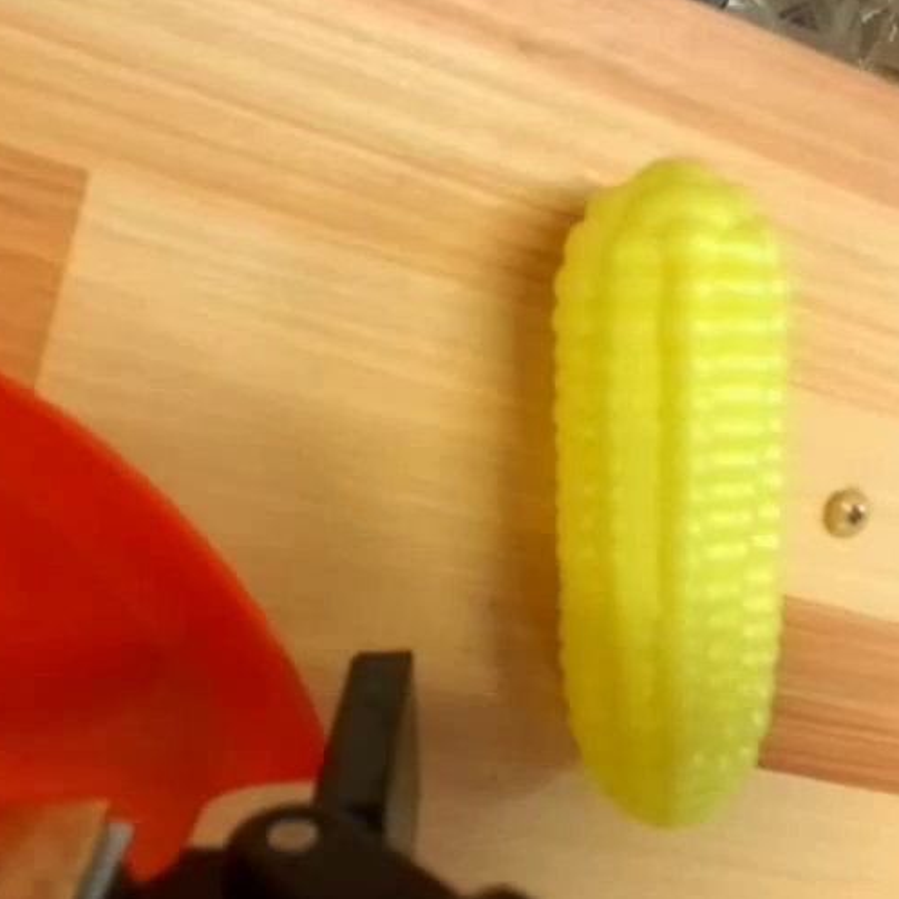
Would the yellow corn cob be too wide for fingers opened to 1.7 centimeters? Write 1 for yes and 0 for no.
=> 1
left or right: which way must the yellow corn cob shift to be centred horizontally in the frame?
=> left
